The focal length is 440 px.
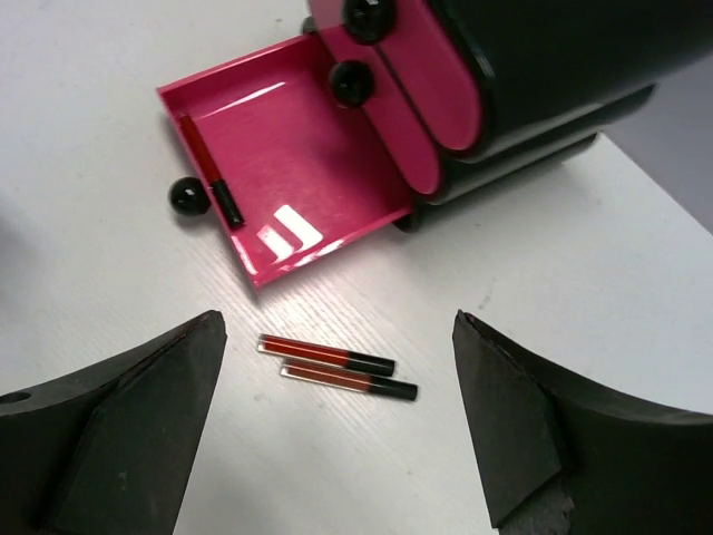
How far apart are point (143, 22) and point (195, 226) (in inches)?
7.76

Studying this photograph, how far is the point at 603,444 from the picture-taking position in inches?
2.43

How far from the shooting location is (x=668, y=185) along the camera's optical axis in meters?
0.423

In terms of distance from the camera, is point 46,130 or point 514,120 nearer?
point 514,120

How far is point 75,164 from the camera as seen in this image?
13.31 inches

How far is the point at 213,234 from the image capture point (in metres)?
0.343

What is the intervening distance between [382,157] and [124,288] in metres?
0.226

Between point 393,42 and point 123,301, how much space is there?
25.5 centimetres

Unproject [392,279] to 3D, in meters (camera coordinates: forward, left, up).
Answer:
(0.360, -0.029, -0.004)

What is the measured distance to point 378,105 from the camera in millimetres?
293

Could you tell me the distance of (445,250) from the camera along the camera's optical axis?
0.375m

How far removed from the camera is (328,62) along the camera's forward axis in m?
0.371

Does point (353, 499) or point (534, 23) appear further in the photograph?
point (353, 499)

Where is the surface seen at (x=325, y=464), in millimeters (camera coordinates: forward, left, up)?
(314, 22, -137)

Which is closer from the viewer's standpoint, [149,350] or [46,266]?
[149,350]

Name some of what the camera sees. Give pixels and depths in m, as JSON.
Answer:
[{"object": "open pink drawer", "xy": [323, 190], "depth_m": 0.358}]

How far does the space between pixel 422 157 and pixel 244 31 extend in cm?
23.8

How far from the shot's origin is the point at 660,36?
23.5cm
